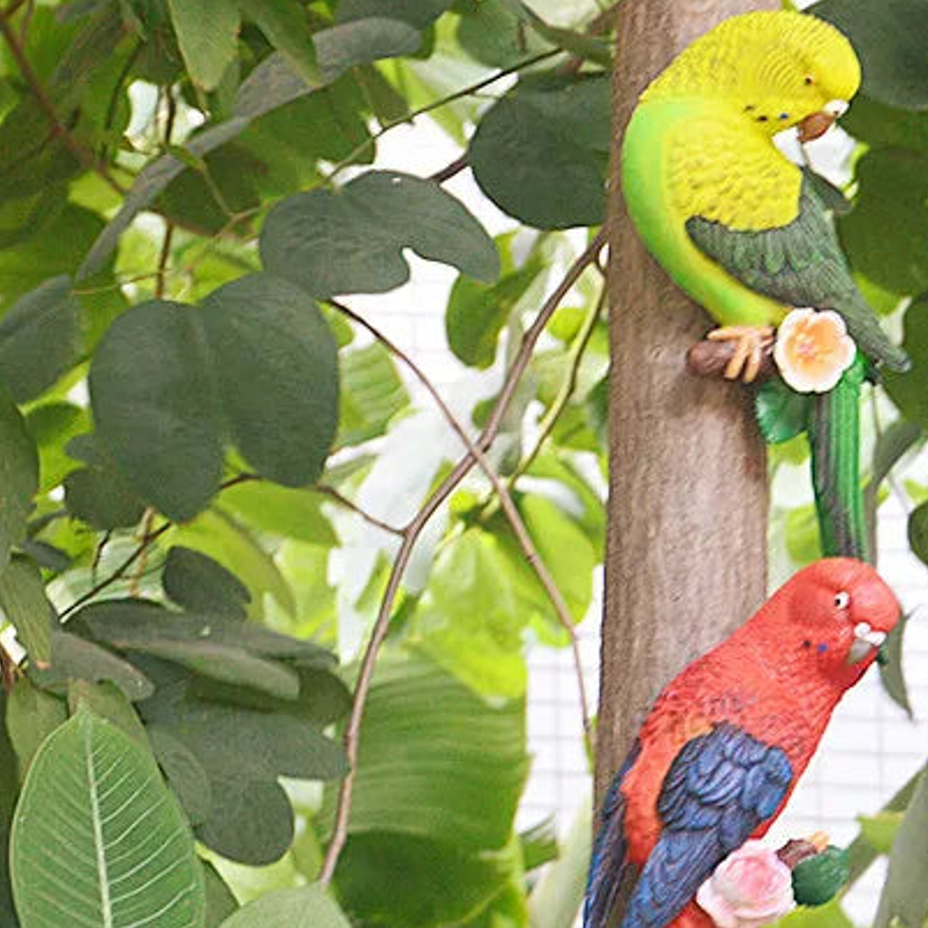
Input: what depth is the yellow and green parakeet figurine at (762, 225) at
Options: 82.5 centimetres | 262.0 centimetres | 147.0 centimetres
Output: 147.0 centimetres
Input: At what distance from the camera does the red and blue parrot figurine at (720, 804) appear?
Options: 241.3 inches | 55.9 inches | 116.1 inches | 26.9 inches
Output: 55.9 inches
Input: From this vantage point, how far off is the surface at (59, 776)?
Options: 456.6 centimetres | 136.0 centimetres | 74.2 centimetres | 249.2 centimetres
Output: 136.0 centimetres
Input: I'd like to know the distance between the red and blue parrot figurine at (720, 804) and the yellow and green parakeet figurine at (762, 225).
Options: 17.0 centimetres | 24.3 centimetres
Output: 24.3 centimetres
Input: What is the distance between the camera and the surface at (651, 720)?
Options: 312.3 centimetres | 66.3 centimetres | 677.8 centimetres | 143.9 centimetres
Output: 143.9 centimetres
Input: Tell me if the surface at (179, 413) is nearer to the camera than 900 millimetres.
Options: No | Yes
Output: No
